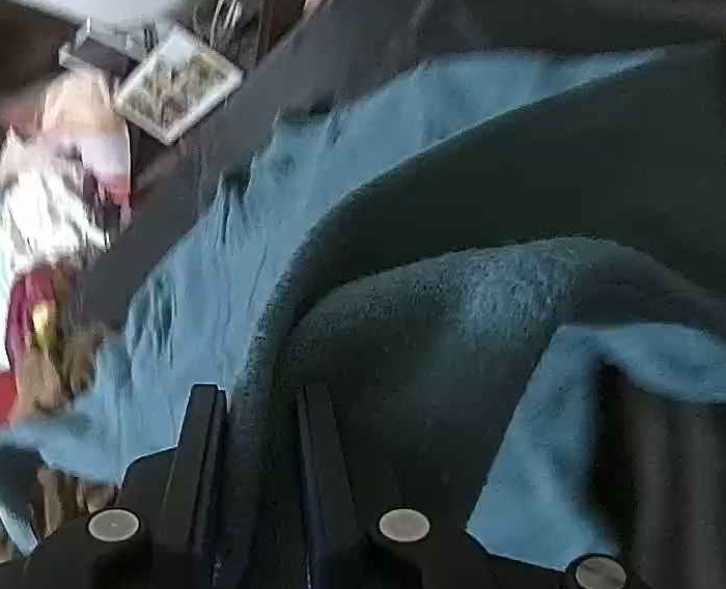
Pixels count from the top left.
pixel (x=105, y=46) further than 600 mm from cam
yes
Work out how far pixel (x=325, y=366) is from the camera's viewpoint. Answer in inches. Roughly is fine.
5 in
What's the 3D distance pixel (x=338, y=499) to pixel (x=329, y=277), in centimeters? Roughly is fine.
6 cm
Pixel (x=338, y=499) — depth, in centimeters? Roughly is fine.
9 cm
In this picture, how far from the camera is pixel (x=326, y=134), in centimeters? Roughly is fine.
40 cm
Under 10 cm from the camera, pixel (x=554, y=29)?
no
